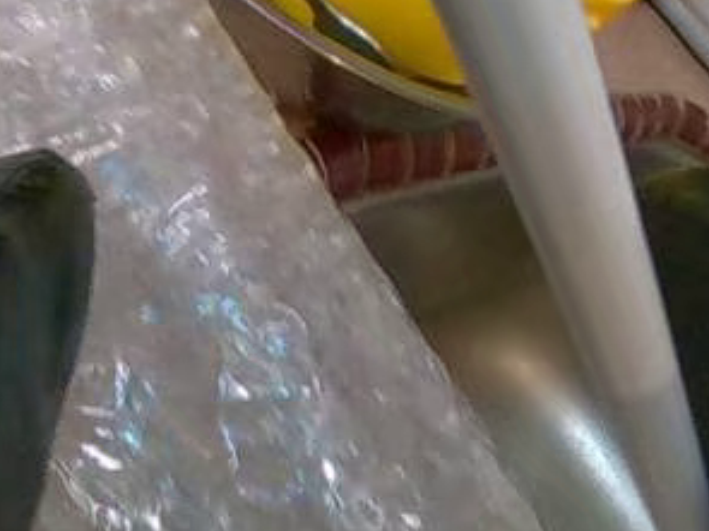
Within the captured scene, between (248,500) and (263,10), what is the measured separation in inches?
4.10

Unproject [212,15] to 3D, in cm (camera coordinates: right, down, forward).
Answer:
(-1.9, -3.4, 12.9)

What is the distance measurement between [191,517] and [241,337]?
0.069 ft

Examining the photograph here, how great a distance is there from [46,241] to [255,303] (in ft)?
0.107

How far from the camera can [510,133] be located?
0.064m

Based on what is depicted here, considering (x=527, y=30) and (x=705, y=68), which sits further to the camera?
(x=705, y=68)

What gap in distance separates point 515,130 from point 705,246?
2.9cm

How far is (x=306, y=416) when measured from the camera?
0.107 meters

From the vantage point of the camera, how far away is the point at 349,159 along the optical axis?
0.216 metres

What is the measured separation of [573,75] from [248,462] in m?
0.059

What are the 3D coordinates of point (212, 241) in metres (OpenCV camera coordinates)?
(-0.017, -0.003, 0.116)

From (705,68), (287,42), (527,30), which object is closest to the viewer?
(527,30)

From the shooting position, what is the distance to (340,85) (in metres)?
0.196

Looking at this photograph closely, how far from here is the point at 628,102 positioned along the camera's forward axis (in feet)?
1.190

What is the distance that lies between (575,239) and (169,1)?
7.8 cm

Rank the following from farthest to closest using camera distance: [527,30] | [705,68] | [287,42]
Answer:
[705,68] > [287,42] > [527,30]

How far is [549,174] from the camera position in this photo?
6.5cm

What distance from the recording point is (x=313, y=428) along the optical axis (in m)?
0.107

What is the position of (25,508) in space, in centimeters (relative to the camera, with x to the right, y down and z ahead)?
(-2.7, 2.0, 8.0)

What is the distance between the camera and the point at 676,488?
8.4cm

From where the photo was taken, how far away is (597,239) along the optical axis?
2.66 inches
